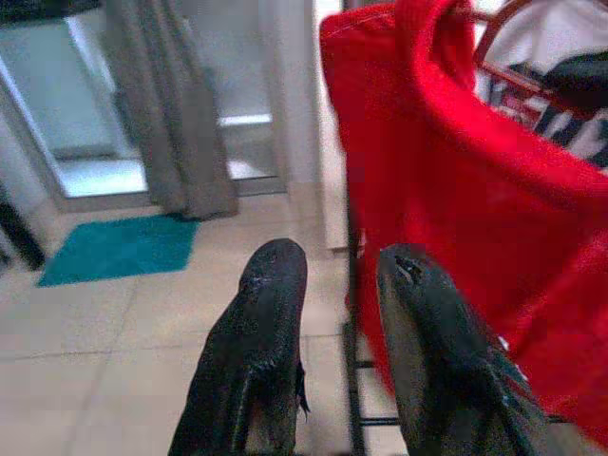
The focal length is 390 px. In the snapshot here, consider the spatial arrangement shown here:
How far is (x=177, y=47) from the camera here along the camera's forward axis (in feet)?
3.48

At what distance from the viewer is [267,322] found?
6.7cm

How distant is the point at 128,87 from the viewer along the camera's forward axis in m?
1.10

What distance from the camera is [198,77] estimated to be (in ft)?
3.66

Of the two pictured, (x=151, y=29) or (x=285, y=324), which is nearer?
(x=285, y=324)

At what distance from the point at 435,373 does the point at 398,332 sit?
0.63 inches

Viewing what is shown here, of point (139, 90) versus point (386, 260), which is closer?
point (386, 260)

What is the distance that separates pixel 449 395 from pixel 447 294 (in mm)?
17

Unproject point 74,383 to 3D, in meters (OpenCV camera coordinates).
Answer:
(-0.582, 0.390, 0.960)

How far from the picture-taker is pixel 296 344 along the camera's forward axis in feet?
0.23

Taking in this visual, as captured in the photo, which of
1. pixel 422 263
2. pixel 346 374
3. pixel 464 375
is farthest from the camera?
pixel 346 374

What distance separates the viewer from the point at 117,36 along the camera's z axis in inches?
40.53

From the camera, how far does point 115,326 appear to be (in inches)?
42.60

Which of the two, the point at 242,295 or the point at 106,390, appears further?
the point at 106,390

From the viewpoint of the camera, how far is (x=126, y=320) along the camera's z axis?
1094 mm

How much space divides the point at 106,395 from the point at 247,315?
1061 millimetres

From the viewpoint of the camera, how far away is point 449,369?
61mm

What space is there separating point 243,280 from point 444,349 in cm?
4.2

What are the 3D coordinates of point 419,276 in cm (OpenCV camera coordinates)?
(2.2, 1.0, 7.7)

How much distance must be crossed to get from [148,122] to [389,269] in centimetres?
121.0

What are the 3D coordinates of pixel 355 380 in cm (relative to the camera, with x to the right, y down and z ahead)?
(10.8, 35.1, 88.6)

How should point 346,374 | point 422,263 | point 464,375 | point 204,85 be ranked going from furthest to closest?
point 204,85
point 346,374
point 422,263
point 464,375
